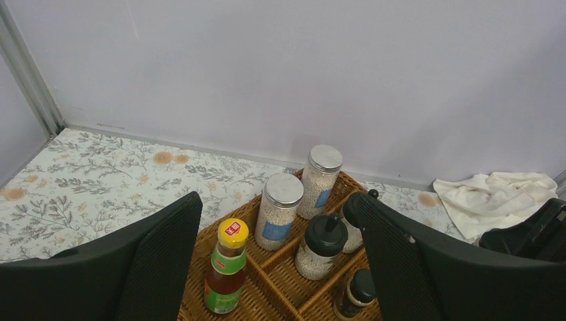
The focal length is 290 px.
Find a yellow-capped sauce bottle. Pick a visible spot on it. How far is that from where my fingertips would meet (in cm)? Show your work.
Where the fingertips would meet: pixel (280, 199), depth ≈ 14.9 cm
Yellow-capped sauce bottle: pixel (225, 279), depth ≈ 34.2 cm
Forward = object depth - fingertip depth = 34.2 - 14.9 = 19.3 cm
Right of the fingertips ≈ -6.9 cm
Down from the fingertips ≈ 11.9 cm
Distance = √(forward² + right² + down²) = √(19.3² + (-6.9)² + 11.9²) = 23.7 cm
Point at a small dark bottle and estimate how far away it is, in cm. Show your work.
Pixel: (356, 297)
Opposite edges: (346, 287), (366, 306)
Size in the image = √((366 - 346)² + (306 - 287)²) = 28 px
Physical size ≈ 3.6 cm
Distance from the camera = focal length × physical size / size in the image = 290 × 3.6 / 28 = 37.3 cm
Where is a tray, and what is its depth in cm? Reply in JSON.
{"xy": [281, 297], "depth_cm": 40.2}
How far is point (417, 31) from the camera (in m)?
0.474
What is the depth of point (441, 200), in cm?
67.7
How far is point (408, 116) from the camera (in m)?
0.593
